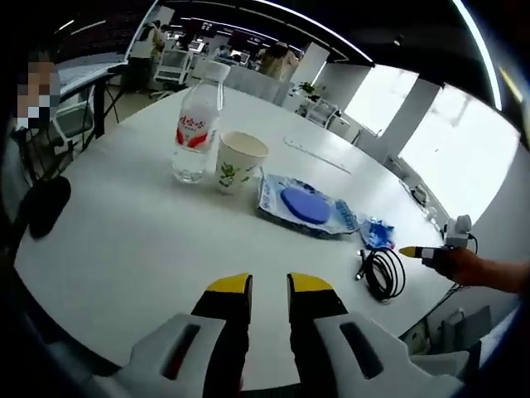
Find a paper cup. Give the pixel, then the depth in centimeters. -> x=238, y=162, 22.4 centimetres
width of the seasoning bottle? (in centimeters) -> not visible
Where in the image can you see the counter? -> x=124, y=240
